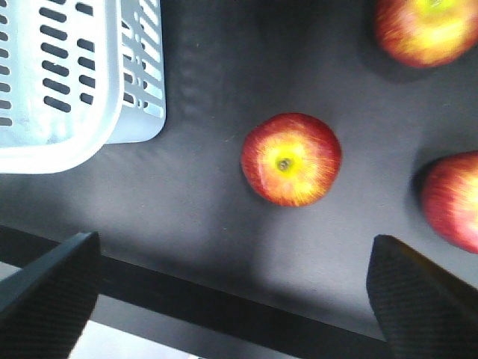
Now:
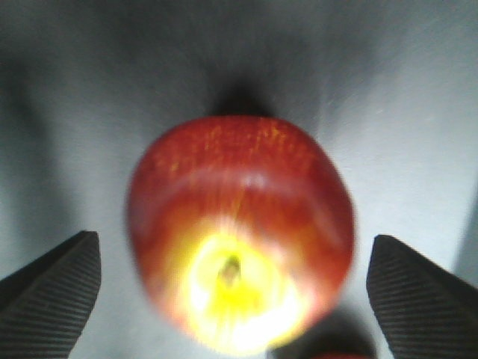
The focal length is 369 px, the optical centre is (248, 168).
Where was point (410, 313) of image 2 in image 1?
on the gripper
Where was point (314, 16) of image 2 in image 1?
out of view
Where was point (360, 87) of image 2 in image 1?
out of view
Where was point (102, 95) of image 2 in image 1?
out of view
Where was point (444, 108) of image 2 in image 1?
out of view
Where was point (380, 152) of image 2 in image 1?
out of view
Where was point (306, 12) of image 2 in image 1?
out of view
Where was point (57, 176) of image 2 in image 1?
[313, 27]
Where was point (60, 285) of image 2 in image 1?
on the gripper
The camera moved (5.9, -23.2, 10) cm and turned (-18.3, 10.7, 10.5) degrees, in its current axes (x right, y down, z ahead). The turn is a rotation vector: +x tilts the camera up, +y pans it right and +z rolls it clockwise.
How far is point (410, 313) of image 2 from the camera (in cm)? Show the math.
In image 1: it moves with the camera, so can't triangulate
Depth ≈ 9.7 cm
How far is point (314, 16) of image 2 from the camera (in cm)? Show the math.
In image 1: out of view, so can't triangulate
Depth ≈ 16.0 cm
